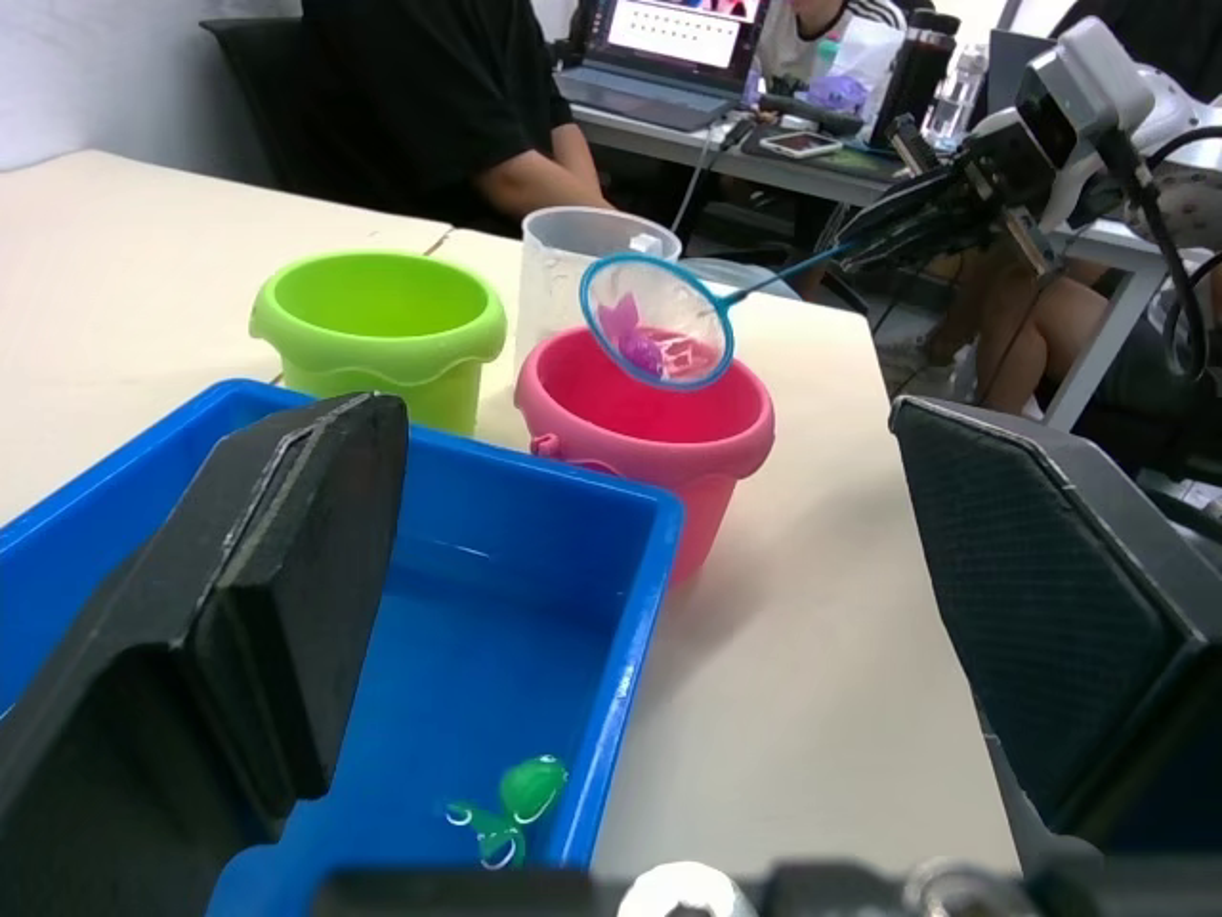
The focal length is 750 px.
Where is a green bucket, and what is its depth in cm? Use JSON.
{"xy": [388, 319], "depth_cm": 40.8}
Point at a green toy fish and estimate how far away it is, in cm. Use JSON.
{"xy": [531, 788], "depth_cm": 24.3}
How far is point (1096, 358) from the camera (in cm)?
126.1
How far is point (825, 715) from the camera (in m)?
0.305
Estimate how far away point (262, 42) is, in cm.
88.8
